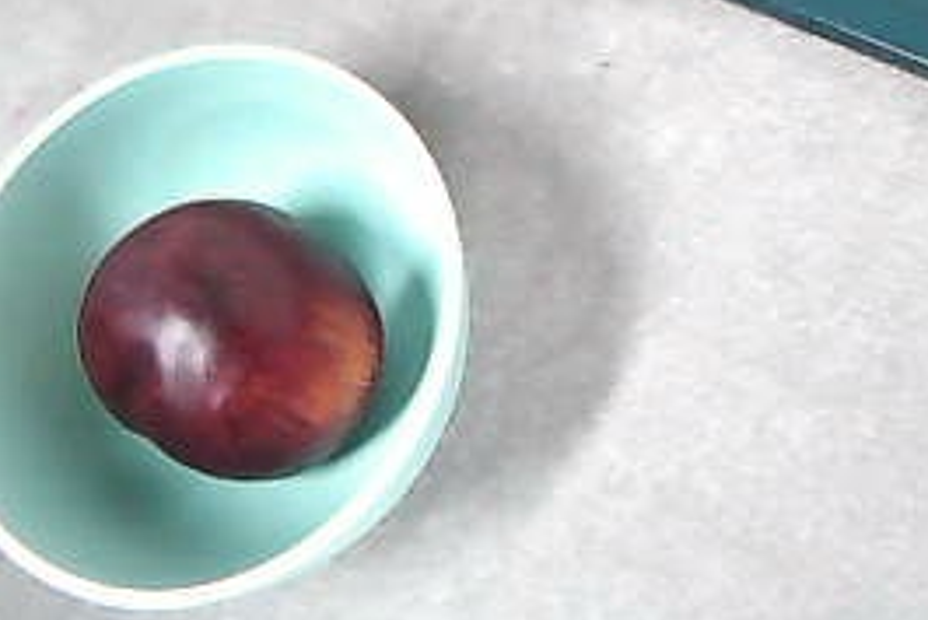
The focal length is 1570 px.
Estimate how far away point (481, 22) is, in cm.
40.2
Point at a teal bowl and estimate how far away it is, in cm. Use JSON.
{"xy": [78, 502], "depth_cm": 34.8}
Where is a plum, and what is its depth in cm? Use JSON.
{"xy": [225, 331], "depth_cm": 32.7}
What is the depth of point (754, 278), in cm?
35.6
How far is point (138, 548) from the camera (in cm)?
33.9
